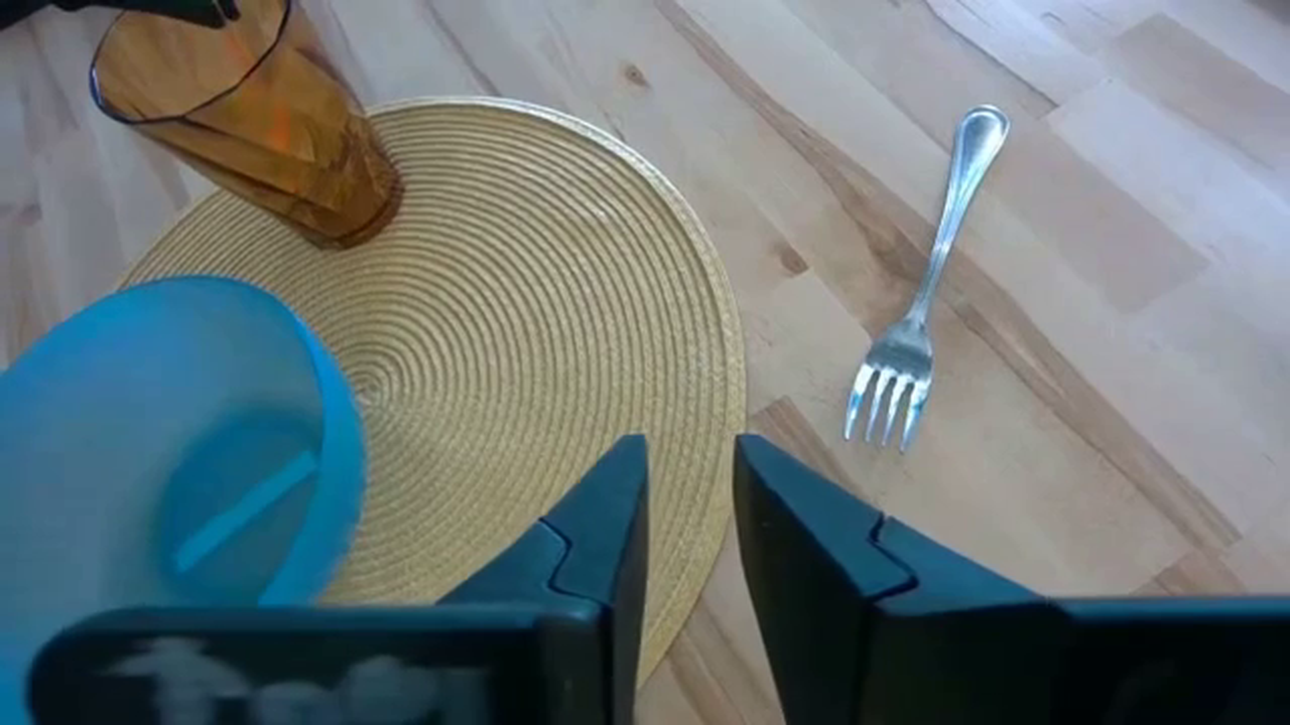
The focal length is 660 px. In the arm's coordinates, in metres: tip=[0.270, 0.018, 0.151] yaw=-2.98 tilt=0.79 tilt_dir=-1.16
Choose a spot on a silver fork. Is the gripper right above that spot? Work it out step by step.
Silver fork: at (897, 361)
Where the gripper would land: (768, 567)
Error right in the picture ~ 0.058 m
Error up in the picture ~ 0.082 m
Picture right, in the arm's axes = (cos(yaw), sin(yaw)) = (cos(-2.98), sin(-2.98)) = (-0.987, -0.161)
Picture up, in the arm's axes = (-sin(yaw), cos(yaw)) = (0.161, -0.987)
Move = error right * picture right + error up * picture up = 0.058 * (-0.987, -0.161) + 0.082 * (0.161, -0.987) = (-0.044, -0.090) m
Goal = tip + move = (0.270, 0.018) + (-0.044, -0.090) = (0.226, -0.072) m
Length of the move = sqrt((-0.044)**2 + (-0.090)**2) = 0.100 m
Lined up (within 0.02 m)? 0.100 >= 0.02, so no
